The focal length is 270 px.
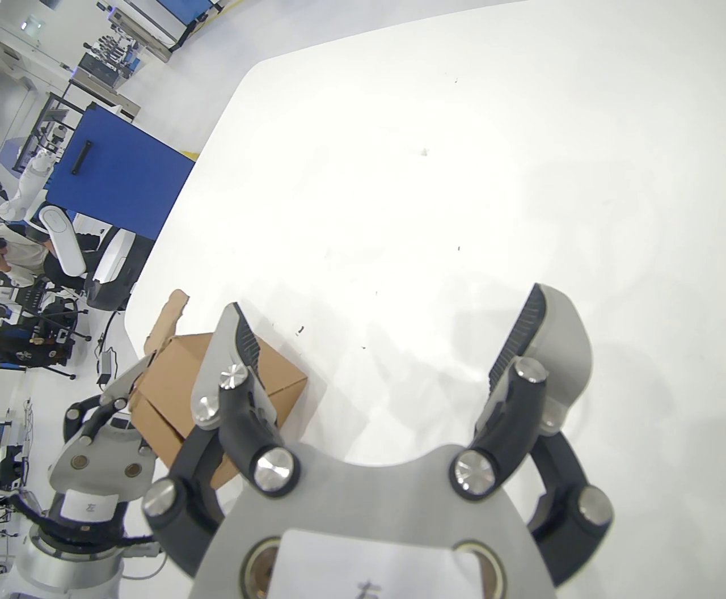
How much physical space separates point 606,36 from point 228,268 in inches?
17.87

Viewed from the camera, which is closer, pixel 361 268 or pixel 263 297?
pixel 361 268

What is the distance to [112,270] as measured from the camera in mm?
1936

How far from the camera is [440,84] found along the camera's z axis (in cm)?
27.0

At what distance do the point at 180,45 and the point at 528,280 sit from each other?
22.653 feet

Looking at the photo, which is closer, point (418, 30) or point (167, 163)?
point (418, 30)

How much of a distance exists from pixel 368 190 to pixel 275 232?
0.439ft

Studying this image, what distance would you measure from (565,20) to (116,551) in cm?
58.6

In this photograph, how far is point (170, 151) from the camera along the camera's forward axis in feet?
3.732

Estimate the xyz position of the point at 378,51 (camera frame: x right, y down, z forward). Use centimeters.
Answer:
(0.7, -31.9, 33.8)

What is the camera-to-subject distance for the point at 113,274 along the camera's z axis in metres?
1.950

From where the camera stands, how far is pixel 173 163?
1163mm

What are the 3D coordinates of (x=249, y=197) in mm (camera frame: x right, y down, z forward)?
(-179, -144, 390)

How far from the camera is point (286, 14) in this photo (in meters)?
2.368

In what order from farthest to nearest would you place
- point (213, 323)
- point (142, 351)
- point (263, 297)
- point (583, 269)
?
point (142, 351) > point (213, 323) > point (263, 297) > point (583, 269)

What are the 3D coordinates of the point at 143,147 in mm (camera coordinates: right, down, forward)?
(-959, -621, 1054)

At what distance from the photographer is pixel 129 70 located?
13.567ft

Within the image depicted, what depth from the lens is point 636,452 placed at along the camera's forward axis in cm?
13.2

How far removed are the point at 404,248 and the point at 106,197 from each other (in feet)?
4.599

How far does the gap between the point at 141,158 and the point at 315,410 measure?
1.410m

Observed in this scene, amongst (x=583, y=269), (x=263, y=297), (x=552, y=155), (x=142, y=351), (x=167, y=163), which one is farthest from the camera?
(x=167, y=163)

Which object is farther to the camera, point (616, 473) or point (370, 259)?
point (370, 259)

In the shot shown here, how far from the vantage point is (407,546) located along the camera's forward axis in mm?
46
